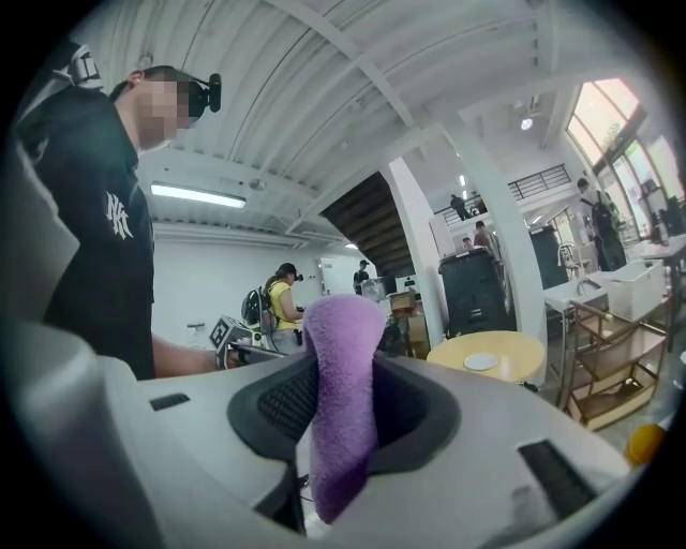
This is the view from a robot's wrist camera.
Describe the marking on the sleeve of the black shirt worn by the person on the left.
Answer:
White interlocking letters, NY
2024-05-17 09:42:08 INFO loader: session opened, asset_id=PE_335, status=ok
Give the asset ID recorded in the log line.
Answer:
PE_335
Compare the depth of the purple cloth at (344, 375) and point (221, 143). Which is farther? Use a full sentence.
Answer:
Given the purple cloth at (344, 375) and point (221, 143), the farther one from the lens is point (221, 143).
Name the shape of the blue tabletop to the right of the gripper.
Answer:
The tabletop is yellow, and it's round.
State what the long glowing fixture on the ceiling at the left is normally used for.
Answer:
It is used to light up the room.
